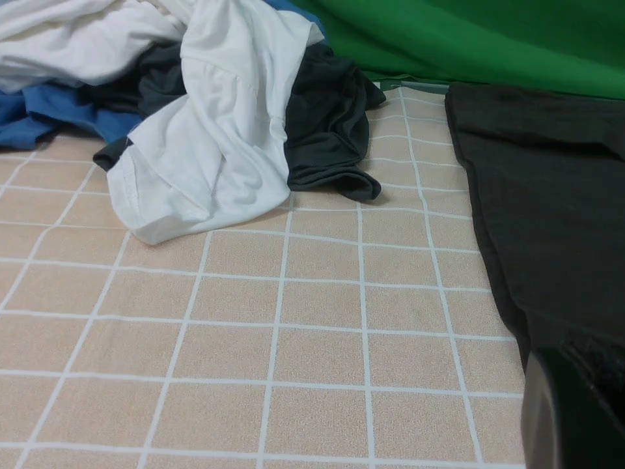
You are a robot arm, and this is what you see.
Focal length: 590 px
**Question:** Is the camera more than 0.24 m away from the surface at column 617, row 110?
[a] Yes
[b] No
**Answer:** [a]

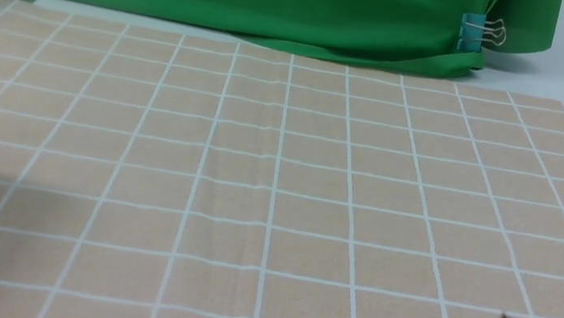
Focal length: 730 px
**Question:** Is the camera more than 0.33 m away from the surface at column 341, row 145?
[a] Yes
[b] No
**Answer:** [a]

